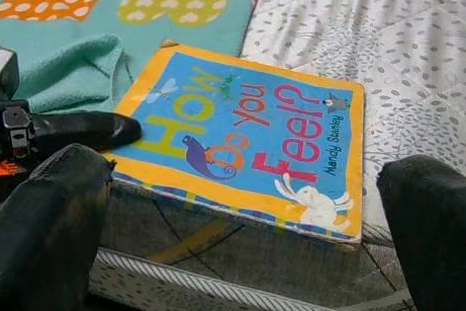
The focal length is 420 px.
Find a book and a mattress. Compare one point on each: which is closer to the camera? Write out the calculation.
Book: at (247, 140), depth ≈ 29.8 cm
Mattress: at (408, 3), depth ≈ 41.4 cm
Comparison: 29.8 < 41.4
Closer to the camera: book
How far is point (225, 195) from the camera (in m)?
0.264
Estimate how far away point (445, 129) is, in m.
0.304
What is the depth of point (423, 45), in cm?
36.9
